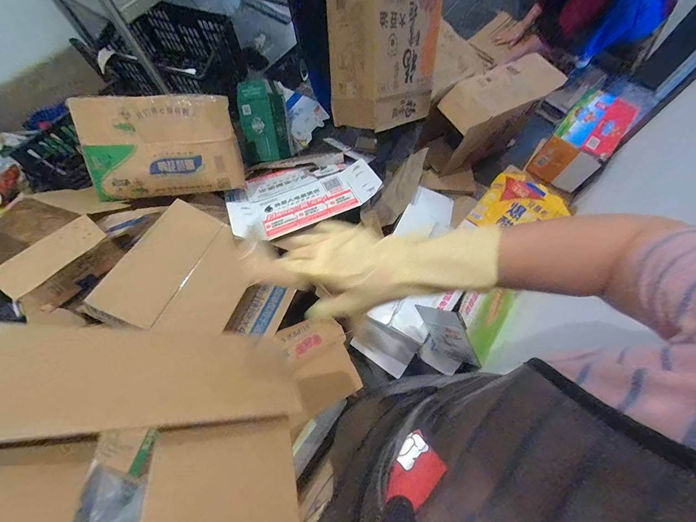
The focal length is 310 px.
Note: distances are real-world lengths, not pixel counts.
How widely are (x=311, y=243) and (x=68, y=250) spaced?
809 millimetres

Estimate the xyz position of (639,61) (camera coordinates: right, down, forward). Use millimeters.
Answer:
(1408, -965, 1503)

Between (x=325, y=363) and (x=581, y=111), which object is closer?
(x=325, y=363)

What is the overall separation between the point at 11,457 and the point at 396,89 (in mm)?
1308

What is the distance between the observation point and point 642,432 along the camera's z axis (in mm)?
153

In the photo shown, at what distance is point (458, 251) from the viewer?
0.32m

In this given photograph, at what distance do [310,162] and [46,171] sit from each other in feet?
3.30

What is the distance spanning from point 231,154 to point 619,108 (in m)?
1.56

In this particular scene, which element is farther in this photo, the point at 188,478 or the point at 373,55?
the point at 373,55

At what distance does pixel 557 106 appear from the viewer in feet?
5.63

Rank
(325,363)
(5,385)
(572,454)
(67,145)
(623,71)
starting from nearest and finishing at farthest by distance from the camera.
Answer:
(572,454), (5,385), (325,363), (67,145), (623,71)

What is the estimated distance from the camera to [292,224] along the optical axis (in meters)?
1.07

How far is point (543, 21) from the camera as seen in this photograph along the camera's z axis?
5.926 ft

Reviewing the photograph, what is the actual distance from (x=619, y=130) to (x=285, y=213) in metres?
1.27

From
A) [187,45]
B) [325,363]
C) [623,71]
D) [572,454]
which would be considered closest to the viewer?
[572,454]

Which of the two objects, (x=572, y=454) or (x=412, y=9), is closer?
(x=572, y=454)

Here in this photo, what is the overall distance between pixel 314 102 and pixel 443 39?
0.78 m

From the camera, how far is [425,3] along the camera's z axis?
106.0cm

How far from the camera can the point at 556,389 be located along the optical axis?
194mm

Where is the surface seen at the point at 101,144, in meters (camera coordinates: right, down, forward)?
(-0.734, -0.347, 0.928)

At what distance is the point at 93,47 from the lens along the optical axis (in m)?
1.19

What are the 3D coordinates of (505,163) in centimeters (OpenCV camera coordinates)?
(78.0, -48.4, 154.4)

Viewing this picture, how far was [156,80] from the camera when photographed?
1191mm
